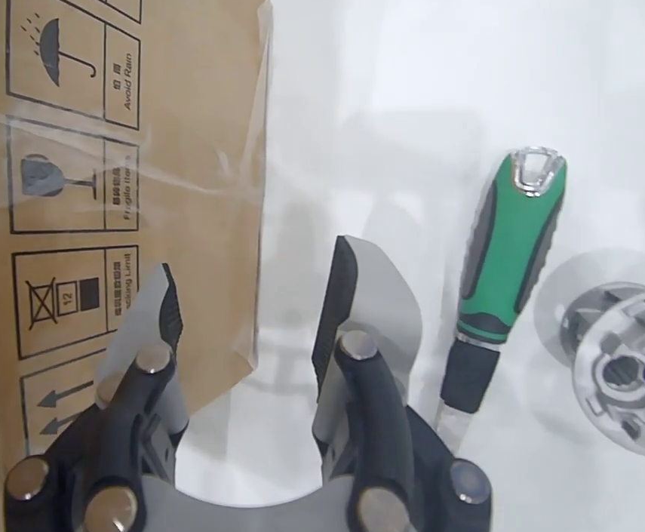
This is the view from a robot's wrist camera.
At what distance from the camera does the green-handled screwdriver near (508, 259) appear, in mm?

173

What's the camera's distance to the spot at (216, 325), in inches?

8.0

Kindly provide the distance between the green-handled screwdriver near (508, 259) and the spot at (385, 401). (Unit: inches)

4.8

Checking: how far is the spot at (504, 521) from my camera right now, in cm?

21.0

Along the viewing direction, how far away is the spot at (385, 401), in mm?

76

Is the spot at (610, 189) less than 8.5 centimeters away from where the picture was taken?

nope

